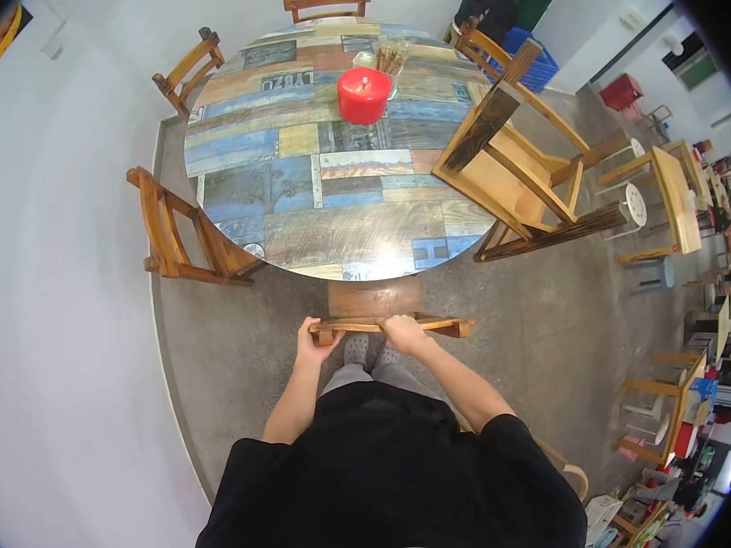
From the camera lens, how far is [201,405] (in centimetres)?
135.8

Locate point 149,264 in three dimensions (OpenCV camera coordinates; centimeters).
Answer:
(-56.1, -3.2, 58.0)

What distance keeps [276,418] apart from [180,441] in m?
1.352

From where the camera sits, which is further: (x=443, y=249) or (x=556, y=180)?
(x=556, y=180)

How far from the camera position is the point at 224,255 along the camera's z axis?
1032 millimetres

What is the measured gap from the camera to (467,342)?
1493mm

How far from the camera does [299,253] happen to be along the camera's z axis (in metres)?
0.746

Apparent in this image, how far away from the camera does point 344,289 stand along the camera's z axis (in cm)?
102.5

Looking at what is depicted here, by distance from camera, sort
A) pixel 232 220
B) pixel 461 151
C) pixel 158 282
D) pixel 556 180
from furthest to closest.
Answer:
pixel 158 282 > pixel 556 180 > pixel 232 220 > pixel 461 151

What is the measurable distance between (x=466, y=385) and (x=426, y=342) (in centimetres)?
14.5

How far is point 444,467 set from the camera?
1.211 ft

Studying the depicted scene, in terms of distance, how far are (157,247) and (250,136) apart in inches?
17.38

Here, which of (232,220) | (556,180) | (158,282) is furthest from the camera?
(158,282)

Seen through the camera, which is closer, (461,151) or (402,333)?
(402,333)

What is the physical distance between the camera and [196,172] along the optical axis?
0.731 meters

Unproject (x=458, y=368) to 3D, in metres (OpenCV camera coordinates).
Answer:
(0.174, 0.173, 0.482)

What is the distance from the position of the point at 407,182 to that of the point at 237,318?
112.3 centimetres

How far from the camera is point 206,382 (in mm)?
1347

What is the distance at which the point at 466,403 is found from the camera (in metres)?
0.432

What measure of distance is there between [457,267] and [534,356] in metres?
0.754

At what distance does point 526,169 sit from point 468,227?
0.857 feet

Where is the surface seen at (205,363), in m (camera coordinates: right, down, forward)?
(-0.883, 0.493, 1.332)

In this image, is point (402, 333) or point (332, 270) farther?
point (332, 270)
